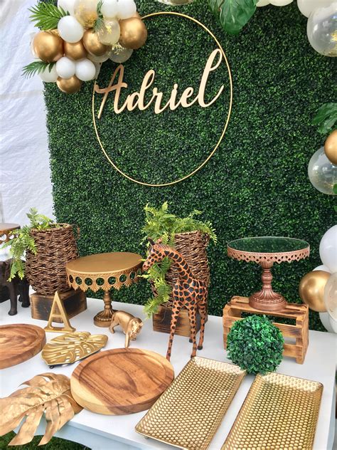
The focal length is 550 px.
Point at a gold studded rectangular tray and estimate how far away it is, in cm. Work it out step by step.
Pixel: (193, 405)
Edge pixels: (157, 439), (234, 365)
Apparent size = √((234 − 157)² + (439 − 365)²) = 107 px
Physical size ≈ 30.6 cm
Depth = focal length × physical size / apparent size = 550 × 30.6 / 107 = 157.3 cm
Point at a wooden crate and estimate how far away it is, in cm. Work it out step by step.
Pixel: (285, 329)
Edge pixels: (223, 308), (308, 335)
Apparent size = √((308 − 223)² + (335 − 308)²) = 89 px
Physical size ≈ 29.2 cm
Depth = focal length × physical size / apparent size = 550 × 29.2 / 89 = 180.4 cm
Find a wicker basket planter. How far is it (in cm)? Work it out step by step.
Pixel: (199, 269)
Edge pixels: (168, 332), (198, 231)
Apparent size = √((198 − 168)² + (332 − 231)²) = 105 px
Physical size ≈ 37.5 cm
Depth = focal length × physical size / apparent size = 550 × 37.5 / 105 = 196.4 cm
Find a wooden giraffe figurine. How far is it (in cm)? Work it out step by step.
Pixel: (181, 292)
Edge pixels: (160, 239), (201, 347)
Apparent size = √((201 − 160)² + (347 − 239)²) = 116 px
Physical size ≈ 37.9 cm
Depth = focal length × physical size / apparent size = 550 × 37.9 / 116 = 179.7 cm
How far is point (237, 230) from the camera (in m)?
2.188
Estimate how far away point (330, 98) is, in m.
1.958
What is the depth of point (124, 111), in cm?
234.9
